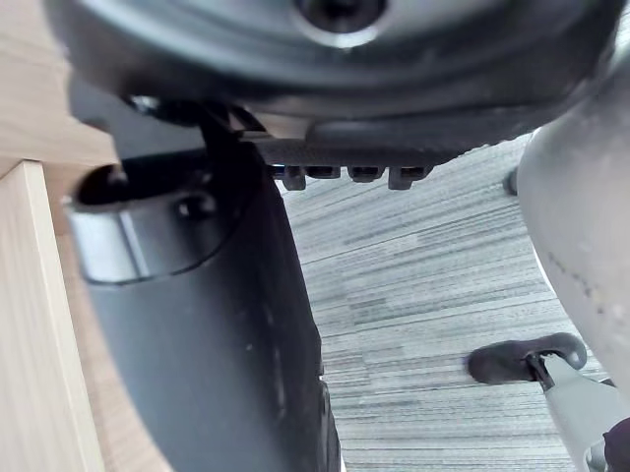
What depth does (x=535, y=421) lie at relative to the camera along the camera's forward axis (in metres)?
0.519

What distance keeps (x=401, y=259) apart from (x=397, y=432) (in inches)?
14.62

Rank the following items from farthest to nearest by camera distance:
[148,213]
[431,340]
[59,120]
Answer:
[431,340]
[59,120]
[148,213]

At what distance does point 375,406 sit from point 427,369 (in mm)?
152

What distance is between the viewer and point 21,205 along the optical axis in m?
0.302

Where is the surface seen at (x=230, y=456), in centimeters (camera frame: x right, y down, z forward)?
(-2.0, 4.7, 6.4)

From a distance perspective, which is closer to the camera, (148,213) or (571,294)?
(148,213)

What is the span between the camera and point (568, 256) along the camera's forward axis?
7.8cm

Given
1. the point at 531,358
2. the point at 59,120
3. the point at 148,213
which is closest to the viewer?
the point at 148,213

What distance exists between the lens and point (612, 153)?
0.201ft

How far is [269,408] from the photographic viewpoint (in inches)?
2.39

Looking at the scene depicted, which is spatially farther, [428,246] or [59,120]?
[428,246]

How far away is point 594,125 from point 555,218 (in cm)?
2.4

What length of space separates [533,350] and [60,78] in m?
0.722

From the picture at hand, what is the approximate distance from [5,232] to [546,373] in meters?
0.731

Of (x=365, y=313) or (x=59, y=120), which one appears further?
(x=365, y=313)

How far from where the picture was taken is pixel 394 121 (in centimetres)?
5.3

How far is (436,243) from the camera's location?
0.578m

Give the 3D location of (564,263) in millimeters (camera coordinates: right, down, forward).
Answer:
(66, 6, 80)

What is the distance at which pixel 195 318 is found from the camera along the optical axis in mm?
49

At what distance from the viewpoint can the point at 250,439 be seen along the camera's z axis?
63 mm

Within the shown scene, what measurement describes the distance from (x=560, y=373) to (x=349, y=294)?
0.377m

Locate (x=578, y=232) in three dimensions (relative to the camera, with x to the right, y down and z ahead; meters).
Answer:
(0.063, -0.002, 0.072)
